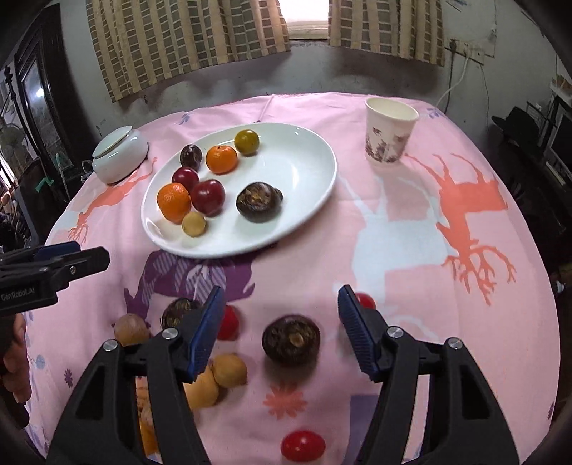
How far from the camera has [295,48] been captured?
0.65m

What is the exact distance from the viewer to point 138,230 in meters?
0.26

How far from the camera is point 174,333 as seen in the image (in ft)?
0.24

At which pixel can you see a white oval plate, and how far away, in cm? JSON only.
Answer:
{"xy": [307, 167], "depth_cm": 27.7}

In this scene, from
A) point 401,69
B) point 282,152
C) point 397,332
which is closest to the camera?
point 397,332

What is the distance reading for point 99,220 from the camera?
29.1cm

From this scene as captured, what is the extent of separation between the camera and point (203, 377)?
130 millimetres

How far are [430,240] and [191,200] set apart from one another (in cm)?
26.8

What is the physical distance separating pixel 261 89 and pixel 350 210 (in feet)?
2.84

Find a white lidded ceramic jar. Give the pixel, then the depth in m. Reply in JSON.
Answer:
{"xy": [119, 153], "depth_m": 0.326}

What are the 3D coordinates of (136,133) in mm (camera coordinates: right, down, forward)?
(-314, -216, 359)

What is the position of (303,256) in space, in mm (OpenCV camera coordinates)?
(19, 22, 210)

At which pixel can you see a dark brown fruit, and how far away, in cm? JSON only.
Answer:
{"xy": [290, 339], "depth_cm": 14.7}

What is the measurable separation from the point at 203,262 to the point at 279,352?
0.12 metres

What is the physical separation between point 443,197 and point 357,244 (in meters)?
0.14

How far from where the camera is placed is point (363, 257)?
0.655 feet

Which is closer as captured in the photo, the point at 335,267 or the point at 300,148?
the point at 335,267

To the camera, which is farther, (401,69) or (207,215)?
(401,69)

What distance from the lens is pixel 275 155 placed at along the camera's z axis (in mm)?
310

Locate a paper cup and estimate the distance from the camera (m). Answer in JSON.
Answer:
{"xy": [387, 130], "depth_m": 0.222}

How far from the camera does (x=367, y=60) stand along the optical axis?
0.65 metres
